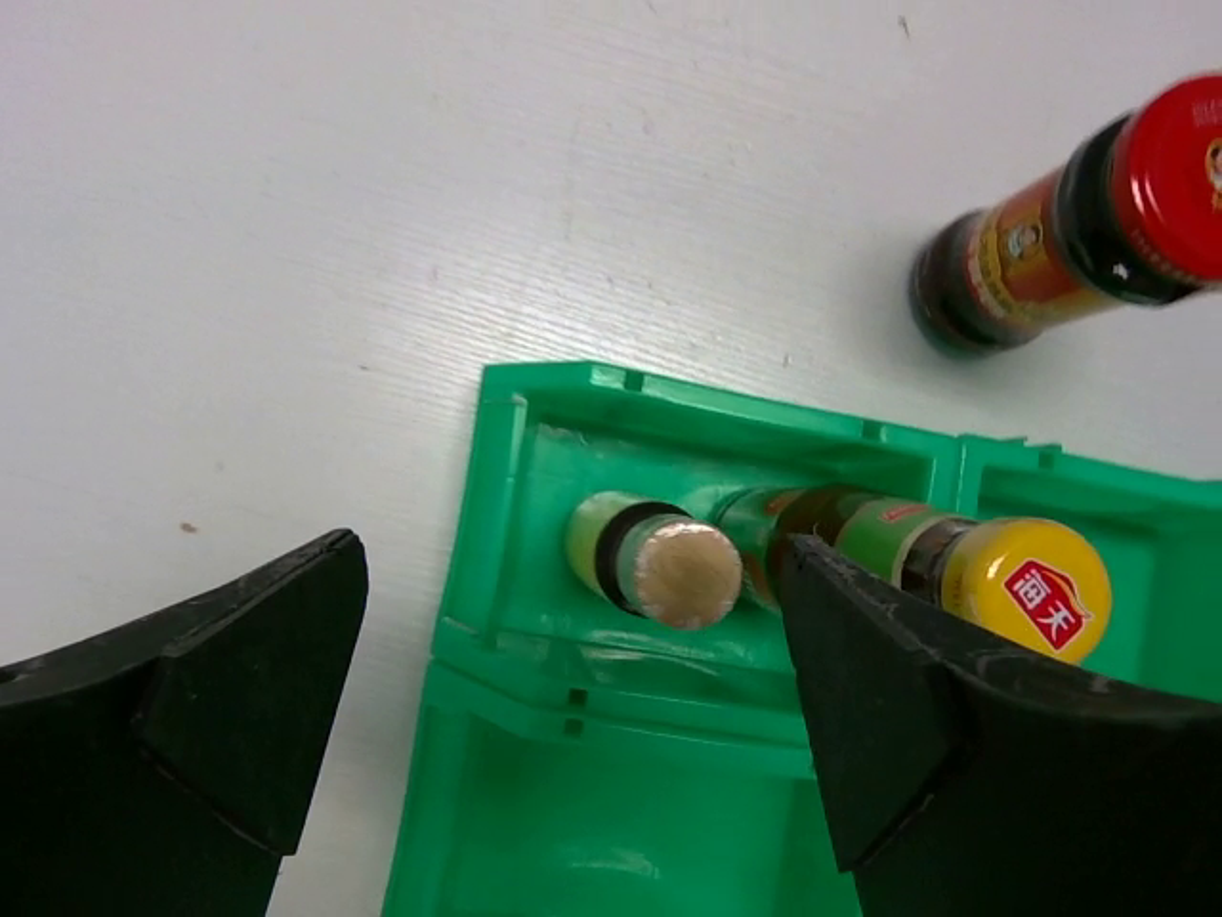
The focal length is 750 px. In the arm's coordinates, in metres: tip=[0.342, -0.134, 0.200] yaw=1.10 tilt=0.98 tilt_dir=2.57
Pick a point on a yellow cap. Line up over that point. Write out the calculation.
Yellow cap: pixel (1028, 581)
Where the gripper would land: (525, 539)
Error right in the image ≈ 0.095 m
Error up in the image ≈ -0.006 m
Image right, in the arm's axes = (cos(yaw), sin(yaw)) = (cos(1.10), sin(1.10)) = (0.454, 0.891)
Image up, in the arm's axes = (-sin(yaw), cos(yaw)) = (-0.891, 0.454)
Move = error right · image right + error up · image up = 0.095 · (0.454, 0.891) + (-0.006) · (-0.891, 0.454) = (0.048, 0.082) m
Target = tip + move = (0.342, -0.134) + (0.048, 0.082) = (0.390, -0.052) m
Distance to move = √(0.048² + 0.082²) = 0.095 m
Lined up before the move (within 0.02 m)? 0.095 ≥ 0.02, so no
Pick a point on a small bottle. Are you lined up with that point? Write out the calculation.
Small bottle: pixel (652, 558)
Where the gripper would land: (525, 539)
Error right in the image ≈ 0.024 m
Error up in the image ≈ -0.003 m
Image right, in the arm's axes = (cos(yaw), sin(yaw)) = (cos(1.10), sin(1.10)) = (0.454, 0.891)
Image up, in the arm's axes = (-sin(yaw), cos(yaw)) = (-0.891, 0.454)
Move = error right · image right + error up · image up = 0.024 · (0.454, 0.891) + (-0.003) · (-0.891, 0.454) = (0.014, 0.020) m
Target = tip + move = (0.342, -0.134) + (0.014, 0.020) = (0.356, -0.114) m
Distance to move = √(0.014² + 0.020²) = 0.024 m
Lined up (within 0.02 m)? 0.024 ≥ 0.02, so no
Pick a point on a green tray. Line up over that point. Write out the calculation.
Green tray: pixel (562, 692)
Where the gripper would land: (525, 539)
Error right in the image ≈ 0.009 m
Error up in the image ≈ -0.051 m
Image right, in the arm's axes = (cos(yaw), sin(yaw)) = (cos(1.10), sin(1.10)) = (0.454, 0.891)
Image up, in the arm's axes = (-sin(yaw), cos(yaw)) = (-0.891, 0.454)
Move = error right · image right + error up · image up = 0.009 · (0.454, 0.891) + (-0.051) · (-0.891, 0.454) = (0.050, -0.015) m
Target = tip + move = (0.342, -0.134) + (0.050, -0.015) = (0.392, -0.149) m
Distance to move = √(0.050² + (-0.015)²) = 0.052 m
Lined up before the move (within 0.02 m)? 0.052 ≥ 0.02, so no
